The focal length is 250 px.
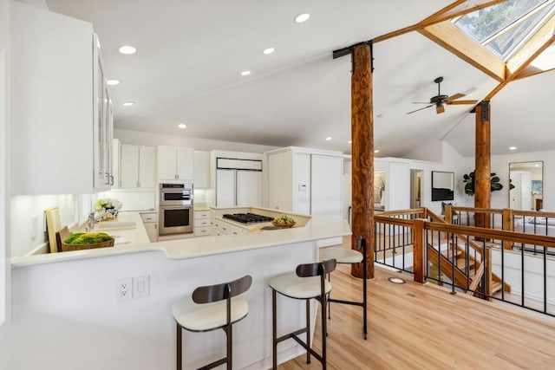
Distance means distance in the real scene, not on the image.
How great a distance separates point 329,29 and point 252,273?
8.72 feet

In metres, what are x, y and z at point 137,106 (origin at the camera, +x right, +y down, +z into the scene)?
(-2.16, -1.22, 3.94)

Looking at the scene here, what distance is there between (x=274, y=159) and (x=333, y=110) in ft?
5.55

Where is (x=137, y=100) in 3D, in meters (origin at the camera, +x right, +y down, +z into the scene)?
(-2.01, -1.22, 3.66)

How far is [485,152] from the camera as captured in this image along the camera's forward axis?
21.1ft

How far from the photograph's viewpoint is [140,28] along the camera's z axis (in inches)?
77.7

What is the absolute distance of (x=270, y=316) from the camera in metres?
1.94

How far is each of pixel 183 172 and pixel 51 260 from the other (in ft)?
13.9

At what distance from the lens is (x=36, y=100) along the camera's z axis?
1136 millimetres

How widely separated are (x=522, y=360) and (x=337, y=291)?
167 centimetres

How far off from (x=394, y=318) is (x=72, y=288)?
2.67 meters

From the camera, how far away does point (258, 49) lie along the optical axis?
9.24 feet

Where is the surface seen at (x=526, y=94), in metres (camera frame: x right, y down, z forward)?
(5.75, -2.10, 5.87)

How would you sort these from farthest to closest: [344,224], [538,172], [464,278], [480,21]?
1. [538,172]
2. [464,278]
3. [480,21]
4. [344,224]

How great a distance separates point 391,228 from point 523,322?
15.5 ft

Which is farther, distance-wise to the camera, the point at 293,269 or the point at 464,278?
the point at 464,278

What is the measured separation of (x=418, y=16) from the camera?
2.99 m

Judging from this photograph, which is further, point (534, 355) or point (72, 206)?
point (72, 206)

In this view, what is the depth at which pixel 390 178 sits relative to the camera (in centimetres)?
719

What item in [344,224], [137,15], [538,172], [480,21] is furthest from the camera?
[538,172]

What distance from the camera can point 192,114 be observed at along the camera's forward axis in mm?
4875

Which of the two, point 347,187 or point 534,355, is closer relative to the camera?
point 534,355

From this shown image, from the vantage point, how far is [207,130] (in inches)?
222
